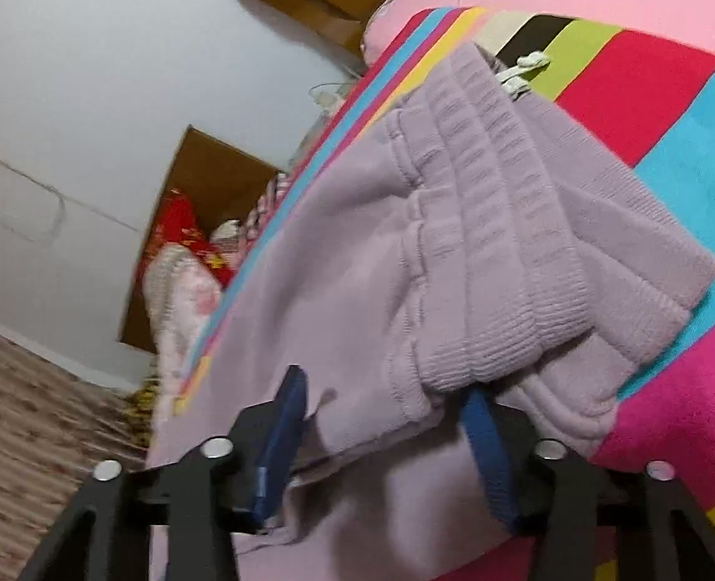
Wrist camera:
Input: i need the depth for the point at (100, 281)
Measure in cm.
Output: Around 189.3 centimeters
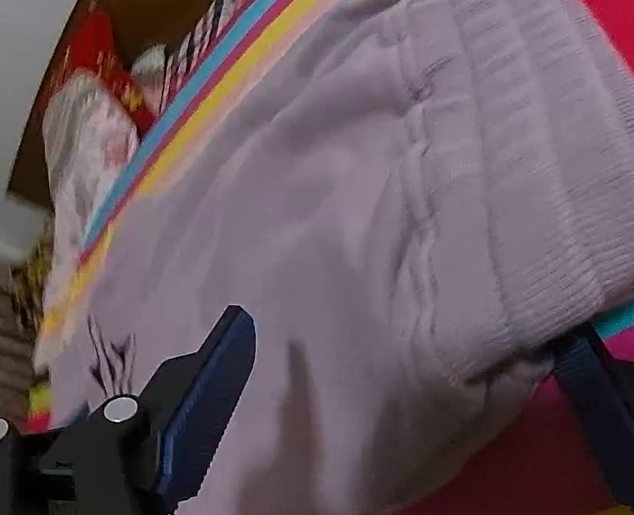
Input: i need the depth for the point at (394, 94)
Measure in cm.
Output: Around 16.1 centimeters
